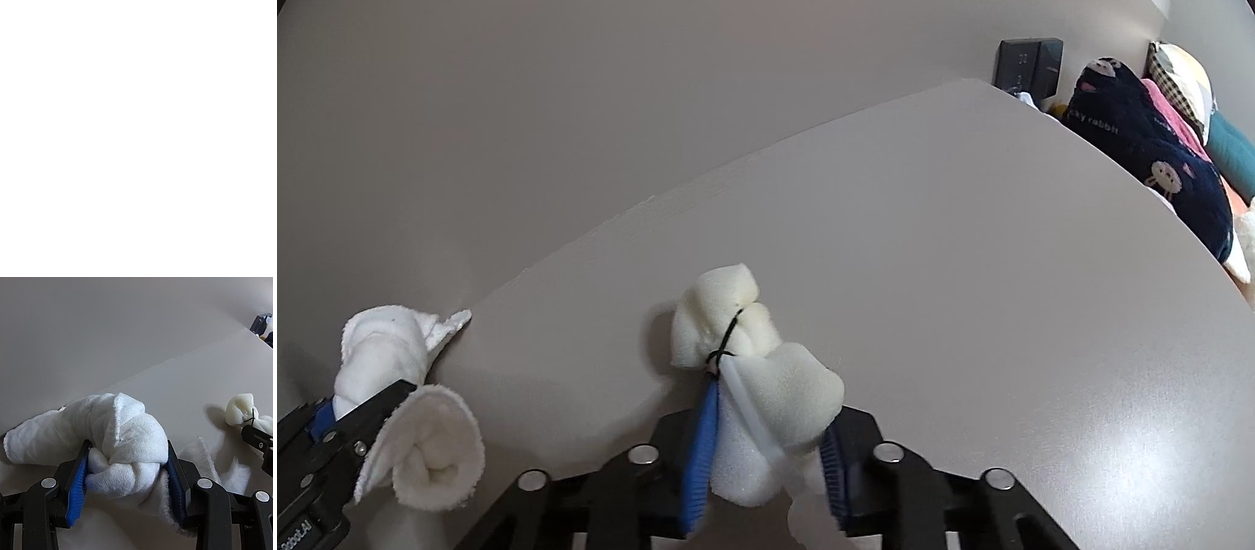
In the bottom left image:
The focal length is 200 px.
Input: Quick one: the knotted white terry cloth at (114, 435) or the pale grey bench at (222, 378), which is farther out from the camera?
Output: the pale grey bench
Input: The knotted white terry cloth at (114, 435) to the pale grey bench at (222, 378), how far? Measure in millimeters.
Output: approx. 223mm
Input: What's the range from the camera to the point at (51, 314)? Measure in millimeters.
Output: approx. 102mm
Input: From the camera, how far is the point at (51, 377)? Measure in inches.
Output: approx. 5.6in
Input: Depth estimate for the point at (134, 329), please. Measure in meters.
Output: approx. 0.165m
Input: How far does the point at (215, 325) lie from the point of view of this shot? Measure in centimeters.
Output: approx. 27.2cm
